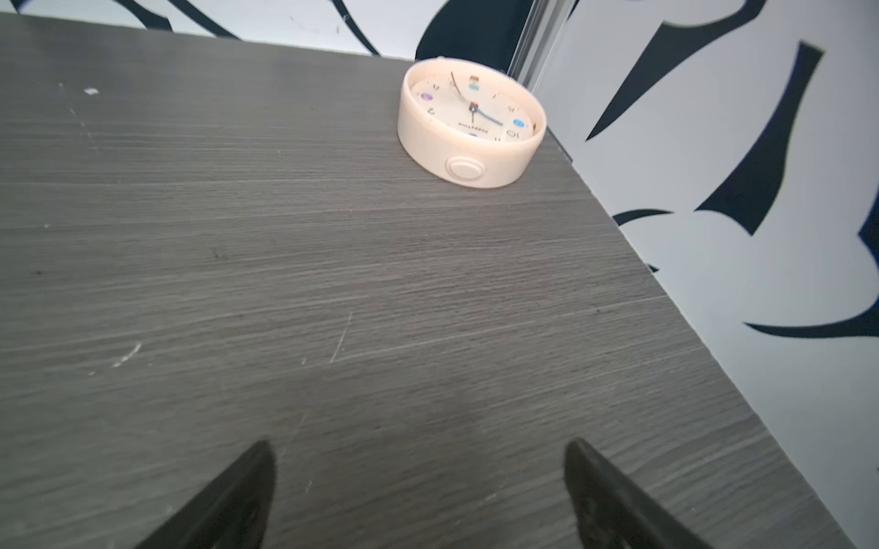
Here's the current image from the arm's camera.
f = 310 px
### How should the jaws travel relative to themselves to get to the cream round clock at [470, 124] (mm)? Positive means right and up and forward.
(29, 79, 202)

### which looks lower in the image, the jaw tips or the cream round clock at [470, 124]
the jaw tips

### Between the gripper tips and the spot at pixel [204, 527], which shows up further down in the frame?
the spot at pixel [204, 527]

